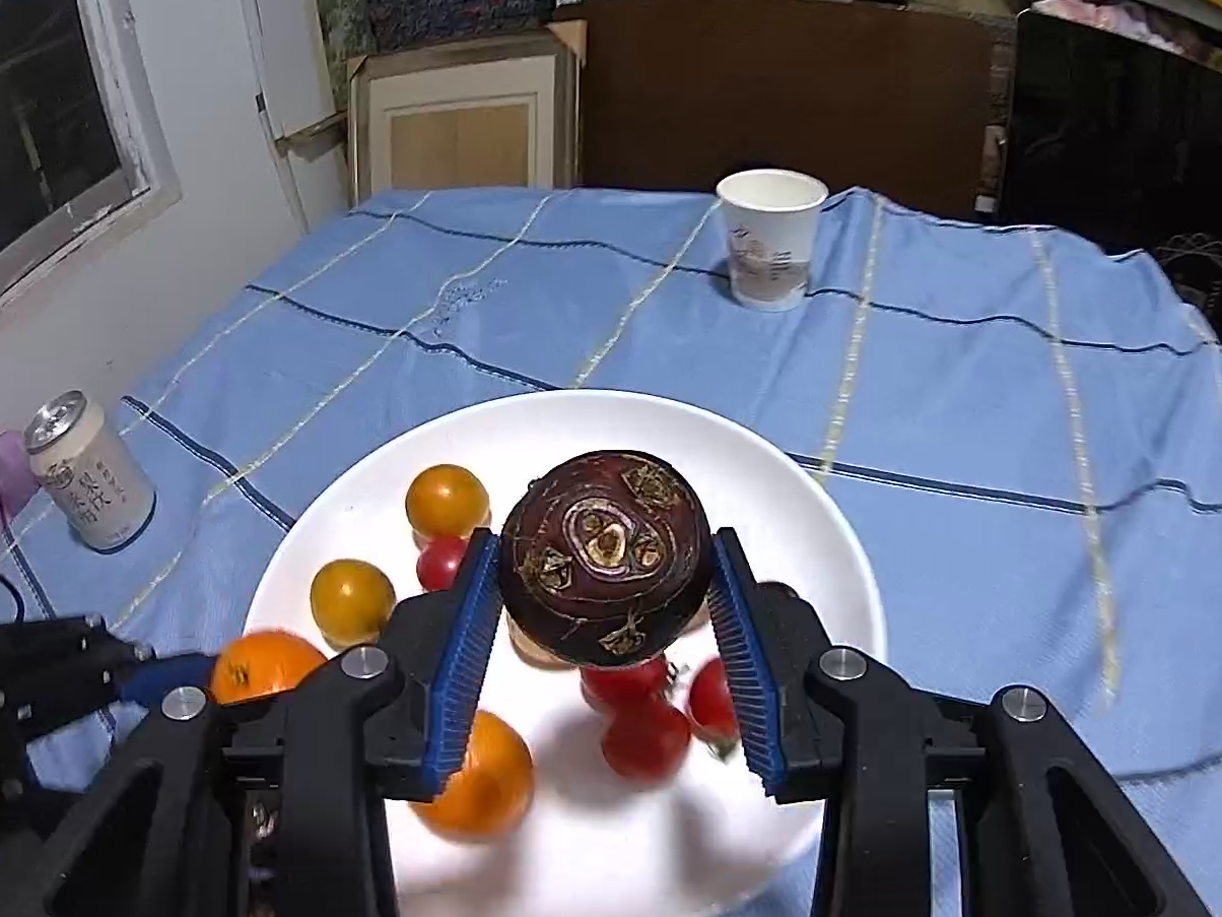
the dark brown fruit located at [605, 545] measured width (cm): 3.7
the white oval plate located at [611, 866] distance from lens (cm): 16.8
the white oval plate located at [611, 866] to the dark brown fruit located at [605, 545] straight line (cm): 15.1
